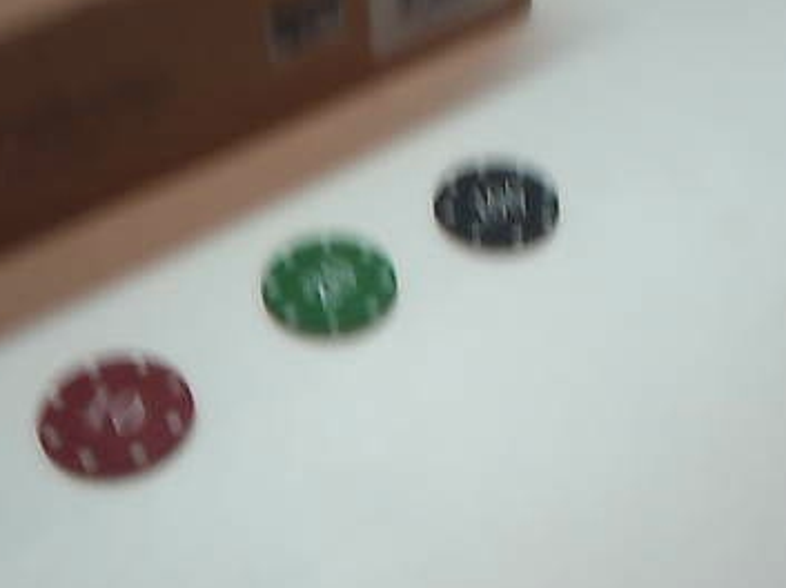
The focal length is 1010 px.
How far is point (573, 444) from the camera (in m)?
0.260
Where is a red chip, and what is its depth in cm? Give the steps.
Position in the image: (116, 415)
Opposite edges: (44, 454), (186, 383)
Apparent span = √((186 - 44)² + (454 - 383)²) = 159 px
Actual span ≈ 3.9 cm
Depth = focal length × actual span / apparent span = 1010 × 3.9 / 159 = 24.8 cm
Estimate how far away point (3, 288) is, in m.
0.285
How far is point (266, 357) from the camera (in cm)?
27.3
